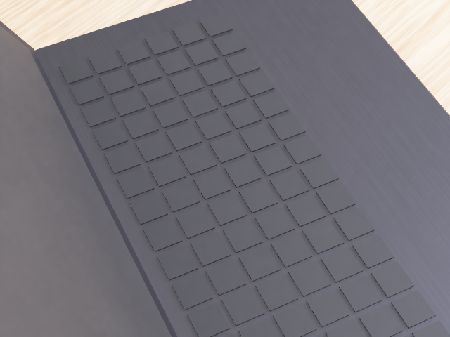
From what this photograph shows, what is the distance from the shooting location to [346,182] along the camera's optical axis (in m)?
0.493

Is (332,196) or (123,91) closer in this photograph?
(332,196)

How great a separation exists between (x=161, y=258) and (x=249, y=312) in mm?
55

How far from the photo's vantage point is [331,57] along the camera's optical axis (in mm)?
553

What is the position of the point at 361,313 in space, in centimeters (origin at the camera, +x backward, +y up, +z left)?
(-44.3, -7.2, -6.8)

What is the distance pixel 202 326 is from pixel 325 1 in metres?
0.251

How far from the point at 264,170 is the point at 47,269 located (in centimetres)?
18.1

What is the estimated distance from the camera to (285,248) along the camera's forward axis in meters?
0.465

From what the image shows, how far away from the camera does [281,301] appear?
1.461ft

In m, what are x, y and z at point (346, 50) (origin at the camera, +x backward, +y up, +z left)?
(-0.557, 0.074, -0.076)

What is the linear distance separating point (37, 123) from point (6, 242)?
141mm

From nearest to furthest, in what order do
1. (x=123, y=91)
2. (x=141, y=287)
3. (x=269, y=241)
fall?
(x=141, y=287) < (x=269, y=241) < (x=123, y=91)

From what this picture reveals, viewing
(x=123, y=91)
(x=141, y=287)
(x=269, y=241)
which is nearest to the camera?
(x=141, y=287)

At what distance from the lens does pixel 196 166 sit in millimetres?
498

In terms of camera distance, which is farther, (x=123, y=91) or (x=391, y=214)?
(x=123, y=91)

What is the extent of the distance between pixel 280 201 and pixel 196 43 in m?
0.132

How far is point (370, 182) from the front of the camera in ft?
1.617

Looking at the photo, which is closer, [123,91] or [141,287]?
[141,287]

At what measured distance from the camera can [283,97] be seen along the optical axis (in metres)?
0.532

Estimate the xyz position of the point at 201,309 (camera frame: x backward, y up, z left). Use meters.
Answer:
(-0.442, -0.070, 0.012)

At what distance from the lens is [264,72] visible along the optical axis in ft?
1.786

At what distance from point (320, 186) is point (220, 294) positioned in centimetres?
8.8

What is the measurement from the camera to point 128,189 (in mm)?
488
